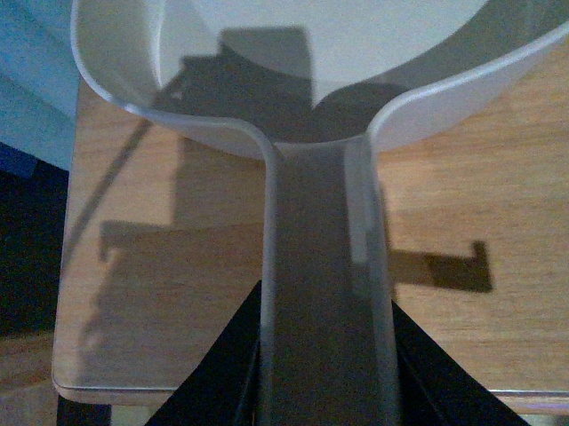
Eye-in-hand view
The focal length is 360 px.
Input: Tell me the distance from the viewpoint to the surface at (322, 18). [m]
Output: About 0.176 m
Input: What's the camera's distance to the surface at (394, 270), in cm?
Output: About 14.9 cm
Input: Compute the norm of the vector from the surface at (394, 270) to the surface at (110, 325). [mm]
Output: About 130 mm
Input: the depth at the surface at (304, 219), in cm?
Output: About 9.1 cm
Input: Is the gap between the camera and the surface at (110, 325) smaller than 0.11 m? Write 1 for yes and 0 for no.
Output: 0
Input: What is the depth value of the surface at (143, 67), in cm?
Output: About 17.5 cm
